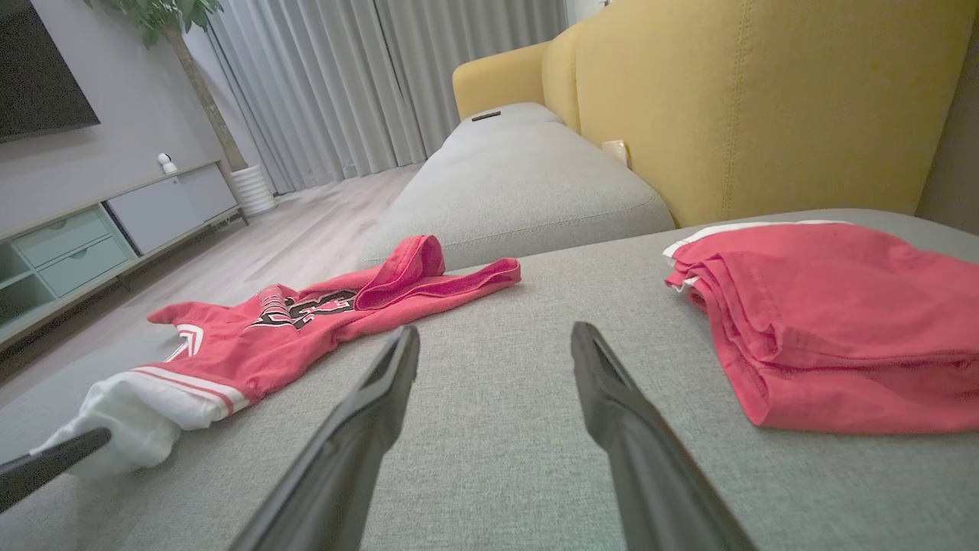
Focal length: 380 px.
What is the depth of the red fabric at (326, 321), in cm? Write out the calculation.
Physical size ≈ 28.5 cm
Opposite edges: (160, 368), (519, 267)
Size in the image = √((519 - 160)² + (368 - 267)²) = 373 px
Distance = focal length · physical size / size in the image = 380 · 28.5 / 373 = 29.0 cm
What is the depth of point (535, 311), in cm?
30.1
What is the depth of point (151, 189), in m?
2.097
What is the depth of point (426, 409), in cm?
23.2
